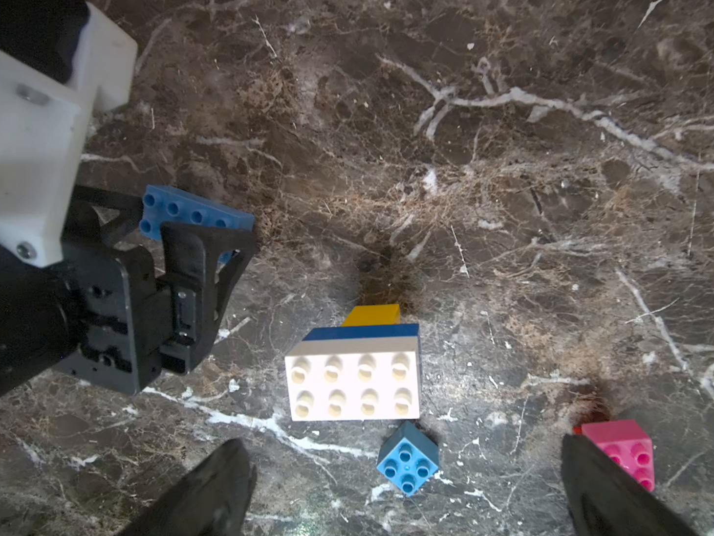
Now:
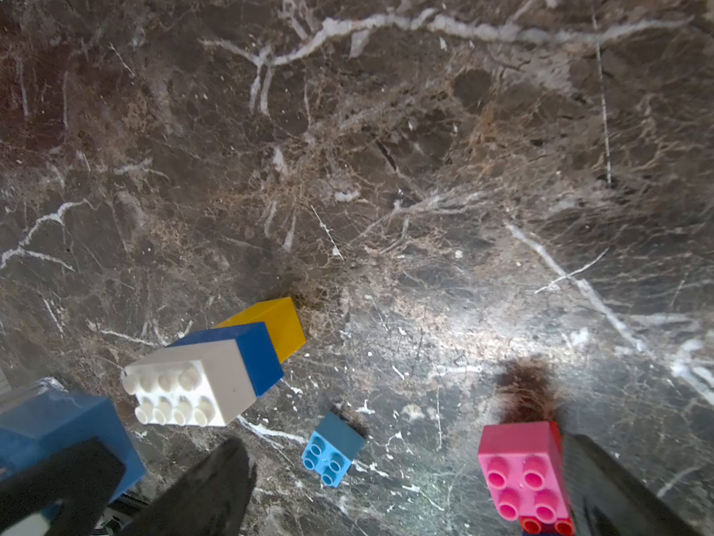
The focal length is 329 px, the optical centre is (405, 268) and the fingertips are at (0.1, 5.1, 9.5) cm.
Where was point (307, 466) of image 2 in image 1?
[385, 476]
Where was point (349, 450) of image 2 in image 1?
[431, 456]
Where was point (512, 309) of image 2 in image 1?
[606, 334]
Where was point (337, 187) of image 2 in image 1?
[483, 215]
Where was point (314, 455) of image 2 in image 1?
[400, 462]
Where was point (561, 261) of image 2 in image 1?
[648, 302]
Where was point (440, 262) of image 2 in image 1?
[558, 291]
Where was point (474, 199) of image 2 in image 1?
[598, 248]
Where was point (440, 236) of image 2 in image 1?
[564, 271]
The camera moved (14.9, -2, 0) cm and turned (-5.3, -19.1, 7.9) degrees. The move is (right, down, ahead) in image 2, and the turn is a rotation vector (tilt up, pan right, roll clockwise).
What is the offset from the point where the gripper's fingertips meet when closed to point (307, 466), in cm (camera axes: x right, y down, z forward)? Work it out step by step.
Match in image 1: (385, 476)
Lens distortion: small
Corrected for the turn = (385, 476) rotated by (5.3, 19.1, -7.9) degrees = (522, 438)
Disparity in x = 522 − 307 = 215 px
Pixels from centre = 522 − 405 = 117 px
Depth = (focal length × move right − pixels from centre × move ahead) ÷ disparity = (329 × 14.9 − 117 × 0) ÷ 215 = (4902.1 − 0) ÷ 215 = 4902.1 ÷ 215 = 22.8 cm
Right of the camera ≈ -6.8 cm
Down from the camera ≈ 12.9 cm
From the fingertips = (right, down, depth) − fingertips = (-6.8, 12.9, 22.8) − (0.1, 5.1, 9.5) = (-6.9, 7.8, 13.3) cm
Would the fingertips close on that exact spot? no
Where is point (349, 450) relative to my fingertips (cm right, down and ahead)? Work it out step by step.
Match in image 1: (431, 456)
Lens distortion: small
Corrected for the turn = (431, 456) rotated by (5.3, 19.1, -7.9) degrees = (570, 420)
Disparity in x = 570 − 349 = 221 px
Pixels from centre = 570 − 405 = 165 px
Depth = (focal length × move right − pixels from centre × move ahead) ÷ disparity = (329 × 14.9 − 165 × 0) ÷ 221 = (4902.1 − 0) ÷ 221 = 4902.1 ÷ 221 = 22.2 cm
Right of the camera ≈ -3.8 cm
Down from the camera ≈ 11.5 cm
From the fingertips = (right, down, depth) − fingertips = (-3.8, 11.5, 22.2) − (0.1, 5.1, 9.5) = (-3.9, 6.4, 12.7) cm
Would the fingertips close on that exact spot? no
